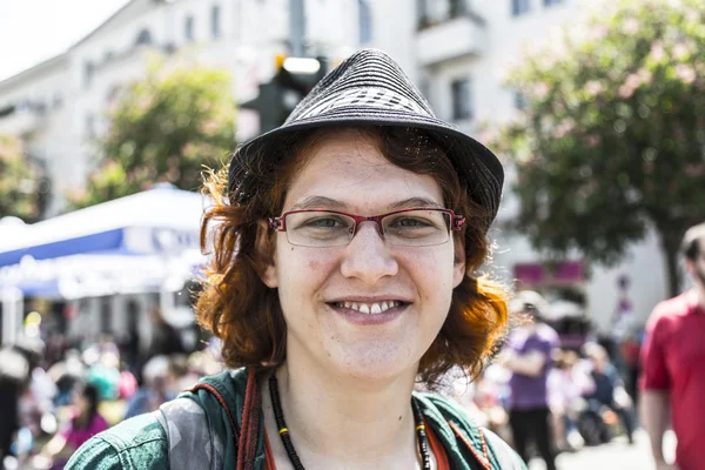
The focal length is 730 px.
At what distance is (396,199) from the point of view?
5.30 ft

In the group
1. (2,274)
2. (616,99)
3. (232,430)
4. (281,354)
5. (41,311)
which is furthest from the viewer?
(41,311)

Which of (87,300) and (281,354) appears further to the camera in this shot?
(87,300)

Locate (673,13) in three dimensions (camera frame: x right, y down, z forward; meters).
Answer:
(6.10, -4.21, 13.77)

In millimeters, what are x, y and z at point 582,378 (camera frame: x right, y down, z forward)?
(3376, 2116, 10656)

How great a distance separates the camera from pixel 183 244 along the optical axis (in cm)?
629

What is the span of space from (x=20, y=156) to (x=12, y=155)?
130 centimetres

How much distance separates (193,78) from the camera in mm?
23422

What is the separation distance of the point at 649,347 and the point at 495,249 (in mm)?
1632

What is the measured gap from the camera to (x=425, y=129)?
5.43 feet

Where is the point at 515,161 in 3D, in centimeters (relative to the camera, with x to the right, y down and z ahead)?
(351, -158, 1562)

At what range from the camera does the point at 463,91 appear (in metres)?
22.8

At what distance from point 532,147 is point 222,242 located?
1415 cm

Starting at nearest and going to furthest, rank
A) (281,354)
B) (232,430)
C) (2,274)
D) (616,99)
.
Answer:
(232,430) < (281,354) < (2,274) < (616,99)

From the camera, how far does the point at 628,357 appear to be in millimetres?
13008

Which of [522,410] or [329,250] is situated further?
[522,410]

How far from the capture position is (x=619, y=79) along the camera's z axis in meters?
13.9

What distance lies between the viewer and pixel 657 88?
13406 millimetres

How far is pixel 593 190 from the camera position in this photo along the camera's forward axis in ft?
47.5

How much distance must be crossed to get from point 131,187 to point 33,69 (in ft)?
76.7

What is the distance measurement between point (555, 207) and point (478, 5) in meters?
9.50

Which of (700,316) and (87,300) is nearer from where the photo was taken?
(700,316)

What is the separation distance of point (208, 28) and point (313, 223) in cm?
3069
